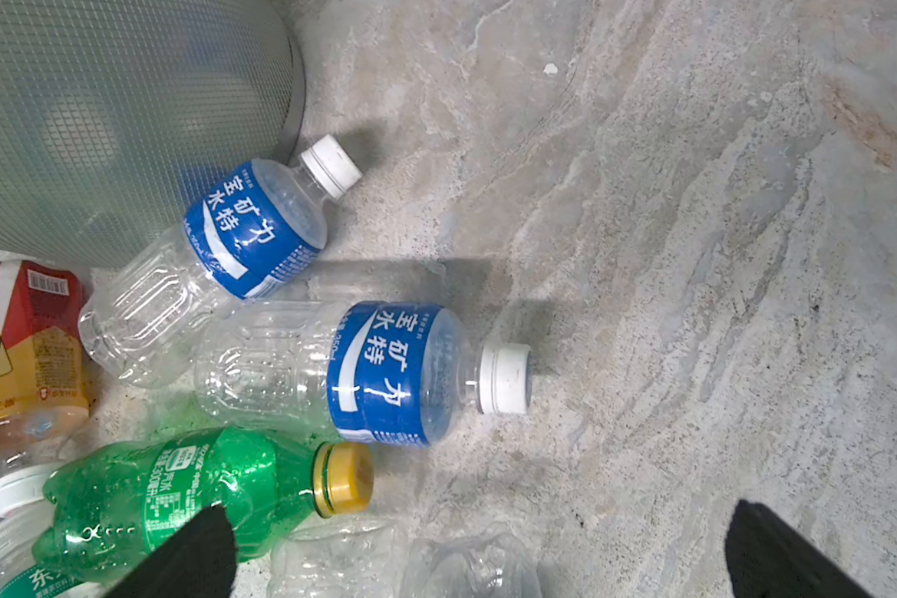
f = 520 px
**Question:** Would the fingertips stop short of being level with the green bottle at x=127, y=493 if the gripper moved 20 centimeters the way it points? True or false?
**Answer:** False

**Question:** The green bottle stays where it is. Does the white cap at x=327, y=160 need to be moved left or right to reach it?
**Answer:** left

**Question:** Direction in the image for moving the white cap at x=327, y=160 to the green bottle? Answer up or down.
**Answer:** down

**Question:** fingertips past the white cap at x=327, y=160 after moving the gripper 50 centimeters forward? True or false?
**Answer:** True

